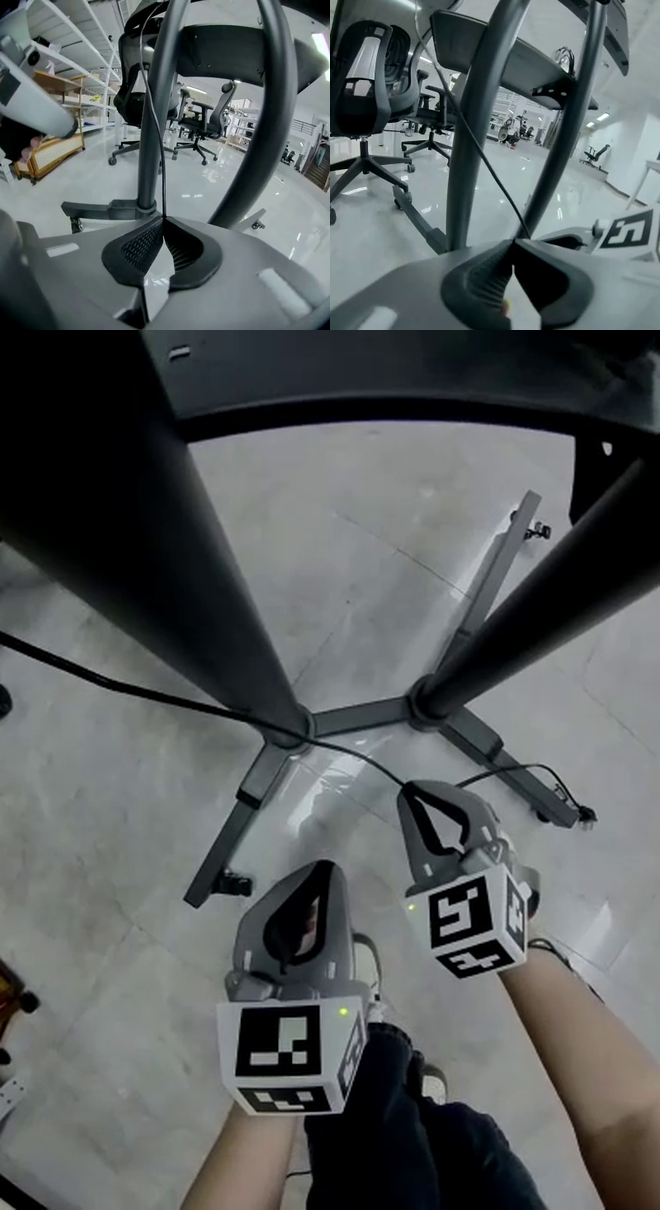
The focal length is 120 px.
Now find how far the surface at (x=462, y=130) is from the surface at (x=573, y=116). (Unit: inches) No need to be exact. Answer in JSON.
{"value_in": 9}

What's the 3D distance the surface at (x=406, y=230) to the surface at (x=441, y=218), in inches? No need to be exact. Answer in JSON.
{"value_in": 6}

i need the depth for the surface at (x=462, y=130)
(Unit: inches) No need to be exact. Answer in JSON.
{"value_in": 7}

